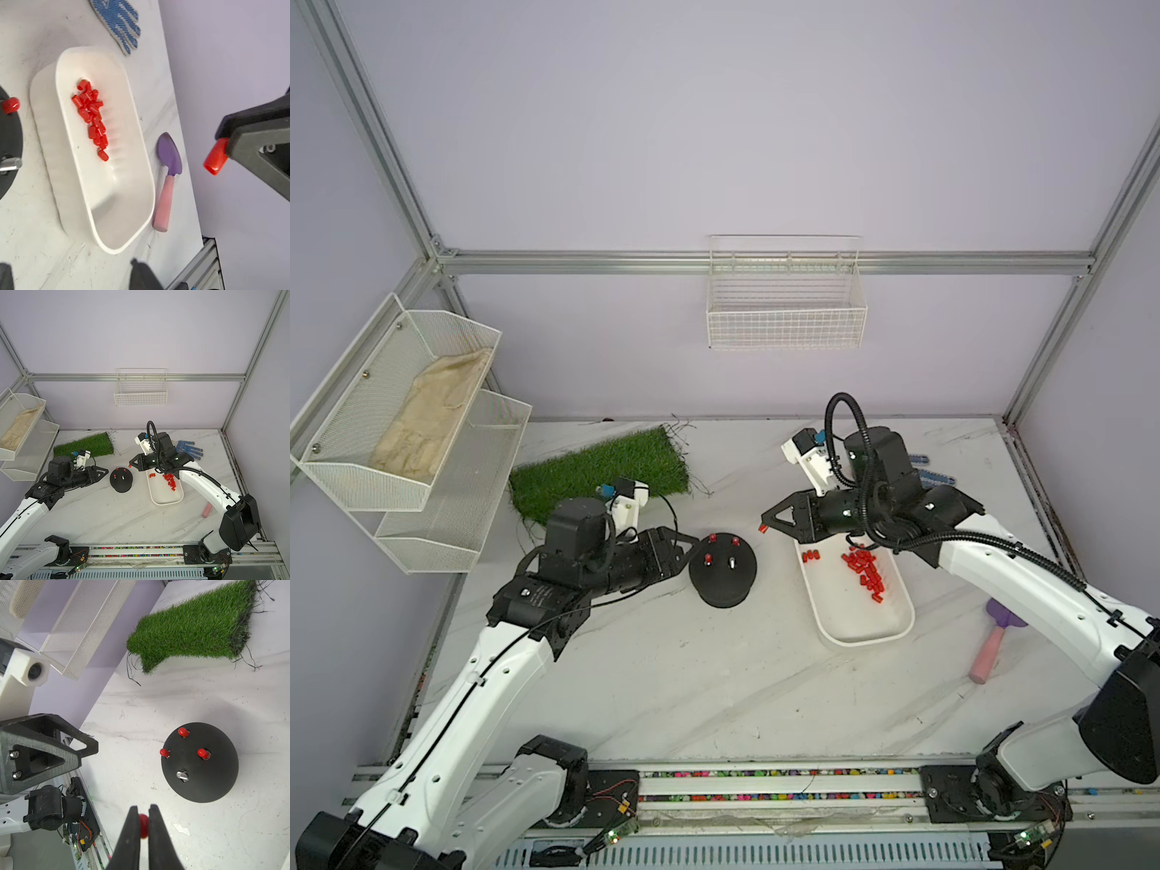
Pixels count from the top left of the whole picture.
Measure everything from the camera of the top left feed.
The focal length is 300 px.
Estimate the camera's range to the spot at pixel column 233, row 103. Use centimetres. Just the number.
80.0
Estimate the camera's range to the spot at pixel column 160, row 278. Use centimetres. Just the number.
59.6
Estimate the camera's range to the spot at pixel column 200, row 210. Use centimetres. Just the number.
87.5
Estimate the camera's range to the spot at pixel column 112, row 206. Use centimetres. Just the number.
47.7
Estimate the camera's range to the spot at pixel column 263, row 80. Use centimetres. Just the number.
76.2
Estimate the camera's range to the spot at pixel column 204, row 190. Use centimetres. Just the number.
86.1
